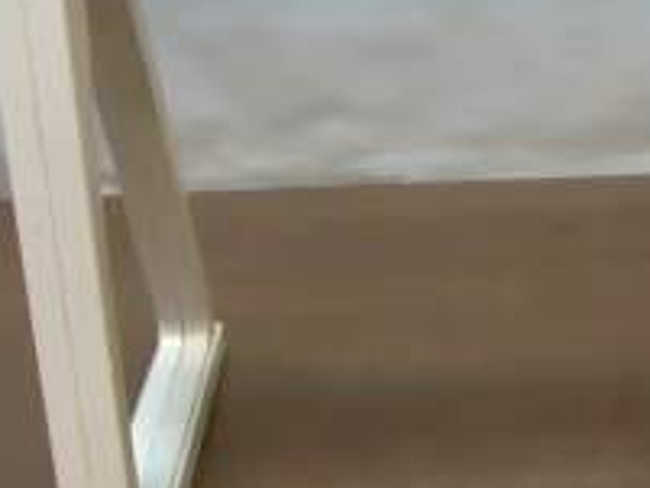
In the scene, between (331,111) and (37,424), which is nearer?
(37,424)

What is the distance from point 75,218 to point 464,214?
0.314m

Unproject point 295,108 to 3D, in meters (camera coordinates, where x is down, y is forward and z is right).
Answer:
(-0.077, 0.624, -0.014)

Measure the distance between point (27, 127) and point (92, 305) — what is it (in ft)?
0.170

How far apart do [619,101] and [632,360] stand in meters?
0.214

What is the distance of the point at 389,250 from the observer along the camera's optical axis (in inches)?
21.80

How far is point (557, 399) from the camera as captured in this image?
16.57 inches

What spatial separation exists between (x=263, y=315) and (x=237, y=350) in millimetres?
32

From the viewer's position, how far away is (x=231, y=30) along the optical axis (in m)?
0.609

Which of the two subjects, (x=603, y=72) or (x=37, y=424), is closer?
(x=37, y=424)

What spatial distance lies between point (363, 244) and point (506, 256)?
7.7 centimetres

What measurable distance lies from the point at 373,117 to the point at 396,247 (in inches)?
3.90

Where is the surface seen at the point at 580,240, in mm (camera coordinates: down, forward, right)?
(-2, 546, 135)

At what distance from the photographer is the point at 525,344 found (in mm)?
461

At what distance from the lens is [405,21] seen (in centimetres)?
59.7

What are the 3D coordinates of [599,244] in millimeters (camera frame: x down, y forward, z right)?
(0, 540, 144)

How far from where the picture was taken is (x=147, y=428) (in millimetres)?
404

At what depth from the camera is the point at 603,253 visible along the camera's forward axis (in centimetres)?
52.9

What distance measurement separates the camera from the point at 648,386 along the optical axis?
1.389 feet

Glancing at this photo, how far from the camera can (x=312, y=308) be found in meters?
0.506
